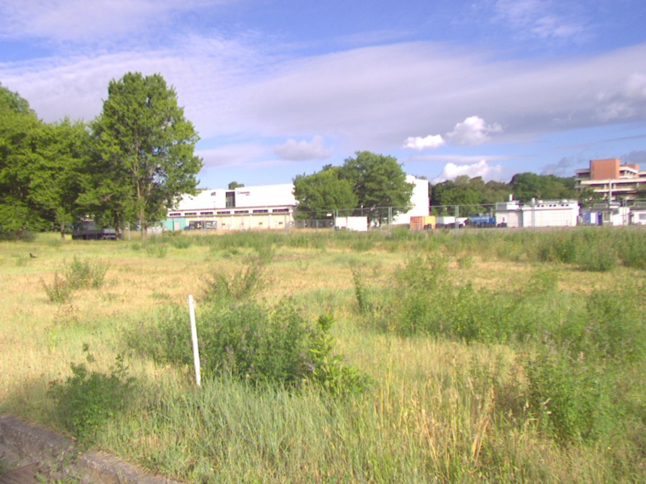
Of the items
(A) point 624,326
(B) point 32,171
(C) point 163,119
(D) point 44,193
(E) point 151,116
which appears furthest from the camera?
(D) point 44,193

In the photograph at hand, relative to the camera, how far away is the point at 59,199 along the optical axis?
42.1 metres

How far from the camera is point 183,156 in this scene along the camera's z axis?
35.5 m

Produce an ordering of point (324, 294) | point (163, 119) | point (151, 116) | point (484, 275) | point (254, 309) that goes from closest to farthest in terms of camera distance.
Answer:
point (254, 309) → point (324, 294) → point (484, 275) → point (151, 116) → point (163, 119)

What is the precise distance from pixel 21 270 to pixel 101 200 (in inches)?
783

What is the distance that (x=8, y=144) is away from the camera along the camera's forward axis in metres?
42.5

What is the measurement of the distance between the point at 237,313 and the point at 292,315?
0.77 metres

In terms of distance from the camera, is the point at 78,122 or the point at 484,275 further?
the point at 78,122

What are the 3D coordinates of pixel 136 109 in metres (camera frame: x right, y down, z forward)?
(-11.68, -8.11, 34.88)

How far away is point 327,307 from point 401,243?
1646cm

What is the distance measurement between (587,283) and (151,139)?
29180 millimetres

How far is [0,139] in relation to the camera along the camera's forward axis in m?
41.5

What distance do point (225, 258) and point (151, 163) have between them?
16.3 meters

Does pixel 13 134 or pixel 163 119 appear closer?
pixel 163 119

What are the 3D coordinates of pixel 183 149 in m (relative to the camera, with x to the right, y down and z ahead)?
(-9.06, -5.87, 36.68)

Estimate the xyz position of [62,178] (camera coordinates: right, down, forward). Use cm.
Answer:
(-2002, -470, 4209)

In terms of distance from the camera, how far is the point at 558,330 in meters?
6.85

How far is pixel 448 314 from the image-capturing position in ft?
23.6

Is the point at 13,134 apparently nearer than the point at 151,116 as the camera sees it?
No

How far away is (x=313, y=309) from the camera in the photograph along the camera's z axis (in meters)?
8.99

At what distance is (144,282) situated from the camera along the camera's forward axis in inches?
514

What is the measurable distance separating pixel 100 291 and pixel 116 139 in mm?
28216

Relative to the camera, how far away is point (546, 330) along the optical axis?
6.71 metres
